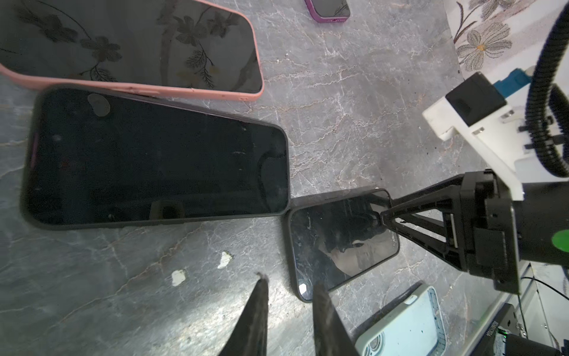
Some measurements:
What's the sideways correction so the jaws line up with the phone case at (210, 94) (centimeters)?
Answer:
6.0 left
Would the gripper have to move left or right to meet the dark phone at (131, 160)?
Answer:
left
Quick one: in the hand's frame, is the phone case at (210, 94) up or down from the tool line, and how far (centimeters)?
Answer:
7.2 up
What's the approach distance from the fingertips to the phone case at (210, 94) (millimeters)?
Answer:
102
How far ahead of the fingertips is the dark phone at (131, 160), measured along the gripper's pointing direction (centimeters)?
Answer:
5.1
